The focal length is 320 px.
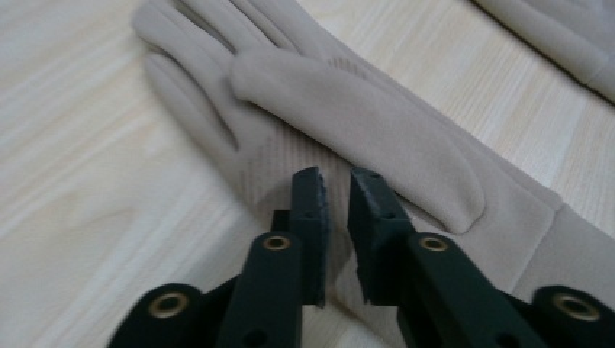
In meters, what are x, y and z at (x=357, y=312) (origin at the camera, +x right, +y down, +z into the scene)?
(0.015, 0.042, 0.096)

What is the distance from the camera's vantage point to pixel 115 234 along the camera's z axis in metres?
0.11

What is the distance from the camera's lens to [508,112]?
154 mm

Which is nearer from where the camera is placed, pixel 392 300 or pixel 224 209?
pixel 392 300

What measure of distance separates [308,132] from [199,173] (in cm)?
5.4

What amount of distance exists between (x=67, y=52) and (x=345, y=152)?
0.14 metres

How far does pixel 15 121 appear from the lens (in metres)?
0.13

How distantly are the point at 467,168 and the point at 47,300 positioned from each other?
145 millimetres

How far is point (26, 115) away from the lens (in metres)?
0.13

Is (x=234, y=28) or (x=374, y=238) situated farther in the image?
(x=234, y=28)

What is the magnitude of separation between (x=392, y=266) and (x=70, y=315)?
0.11 m

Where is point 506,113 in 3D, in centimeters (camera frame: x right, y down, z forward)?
(9.8, -3.0, 15.3)

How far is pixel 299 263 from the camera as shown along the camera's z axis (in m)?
0.06

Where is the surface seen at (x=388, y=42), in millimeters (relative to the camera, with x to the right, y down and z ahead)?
(42, -69, 164)

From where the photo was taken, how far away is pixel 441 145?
101 mm

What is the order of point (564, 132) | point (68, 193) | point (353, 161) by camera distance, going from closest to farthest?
point (353, 161), point (68, 193), point (564, 132)

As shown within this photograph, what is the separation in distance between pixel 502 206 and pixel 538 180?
0.05 m

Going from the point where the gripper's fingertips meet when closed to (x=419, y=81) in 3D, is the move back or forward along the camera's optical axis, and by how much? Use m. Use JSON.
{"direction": "forward", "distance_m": 0.042}

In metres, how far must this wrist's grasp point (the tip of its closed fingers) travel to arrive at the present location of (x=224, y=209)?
0.04

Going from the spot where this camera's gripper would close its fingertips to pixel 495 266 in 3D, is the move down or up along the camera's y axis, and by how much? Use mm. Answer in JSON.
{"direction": "down", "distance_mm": 21}

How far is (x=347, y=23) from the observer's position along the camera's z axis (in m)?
0.17

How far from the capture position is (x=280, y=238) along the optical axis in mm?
71

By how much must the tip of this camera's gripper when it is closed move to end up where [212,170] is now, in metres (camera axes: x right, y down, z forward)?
(-0.048, -0.009, 0.014)

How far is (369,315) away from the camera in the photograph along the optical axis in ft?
0.30

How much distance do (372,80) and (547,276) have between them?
0.09 meters

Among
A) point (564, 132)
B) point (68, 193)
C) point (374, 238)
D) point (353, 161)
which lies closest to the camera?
point (374, 238)

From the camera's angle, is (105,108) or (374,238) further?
(105,108)
